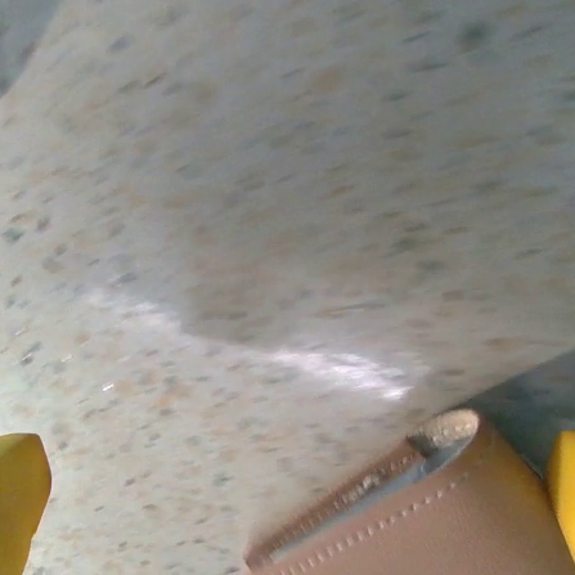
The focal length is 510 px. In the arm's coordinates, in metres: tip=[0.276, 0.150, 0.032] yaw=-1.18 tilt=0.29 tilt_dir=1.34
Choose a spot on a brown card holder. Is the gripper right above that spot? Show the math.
Brown card holder: pixel (441, 511)
Going straight down, the gripper lands at: (320, 393)
Offset right in the picture: about 0.027 m
Offset up in the picture: about -0.009 m
Picture right, in the arm's axes = (cos(yaw), sin(yaw)) = (cos(-1.18), sin(-1.18)) = (0.381, -0.925)
Picture up, in the arm's axes = (-sin(yaw), cos(yaw)) = (0.925, 0.381)
Move = offset right * picture right + offset up * picture up = 0.027 * (0.381, -0.925) + (-0.009) * (0.925, 0.381) = (0.002, -0.028) m
Target = tip + move = (0.276, 0.150) + (0.002, -0.028) = (0.278, 0.122) m
Length of the move = sqrt(0.002^2 + (-0.028)^2) = 0.028 m
Lined up (within 0.02 m)? 0.028 >= 0.02, so no
